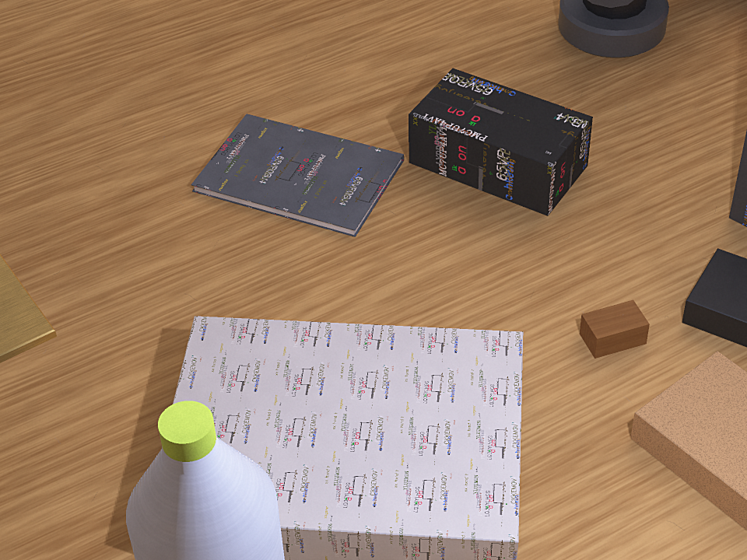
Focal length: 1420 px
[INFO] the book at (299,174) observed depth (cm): 137.7
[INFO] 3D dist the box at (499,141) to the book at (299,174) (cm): 19.9
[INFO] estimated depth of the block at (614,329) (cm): 120.1
